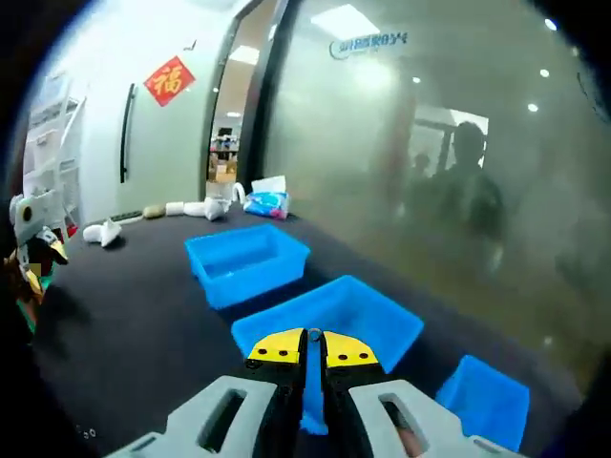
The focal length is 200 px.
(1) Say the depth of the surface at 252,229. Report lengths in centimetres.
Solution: about 34.3 cm
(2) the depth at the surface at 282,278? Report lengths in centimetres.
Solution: about 28.4 cm
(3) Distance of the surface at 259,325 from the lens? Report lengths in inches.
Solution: about 6.6 in
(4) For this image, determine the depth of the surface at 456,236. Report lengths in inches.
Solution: about 11.6 in
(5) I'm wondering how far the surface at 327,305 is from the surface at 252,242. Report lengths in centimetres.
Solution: about 18.5 cm
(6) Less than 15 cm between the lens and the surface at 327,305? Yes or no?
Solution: no
